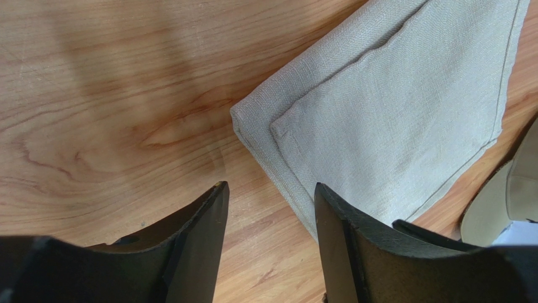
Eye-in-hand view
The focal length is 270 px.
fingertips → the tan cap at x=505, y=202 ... 0.419m
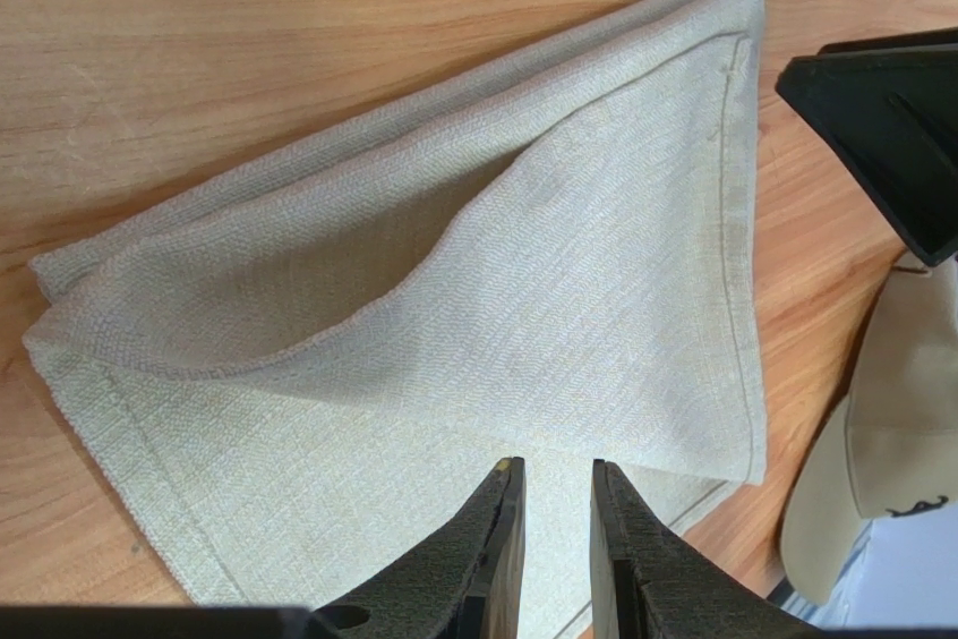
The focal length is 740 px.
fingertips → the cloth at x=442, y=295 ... 0.078m
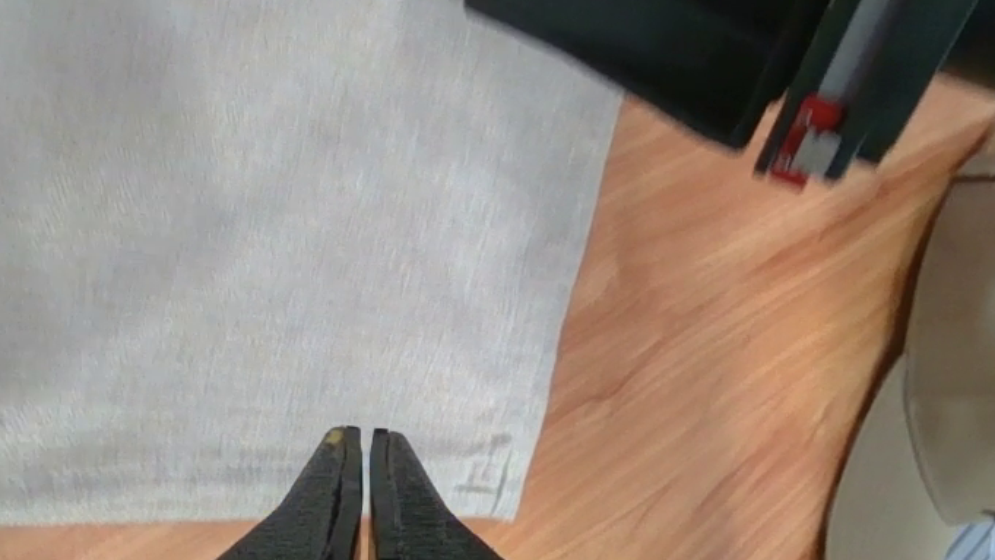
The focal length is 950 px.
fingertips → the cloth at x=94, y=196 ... 0.093m
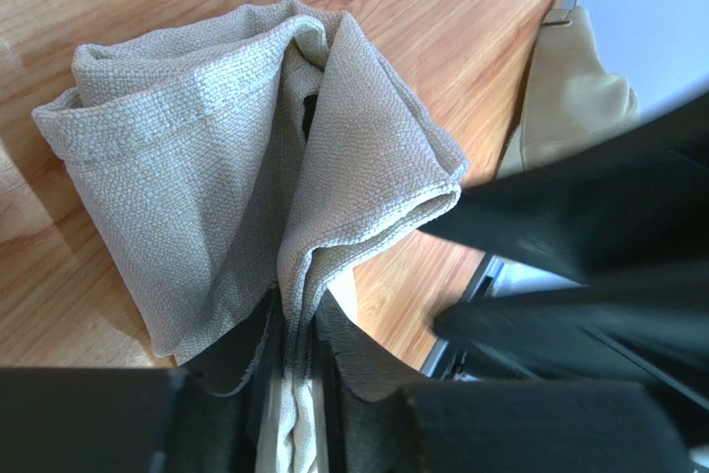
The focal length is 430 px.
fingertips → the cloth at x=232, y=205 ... 0.046m
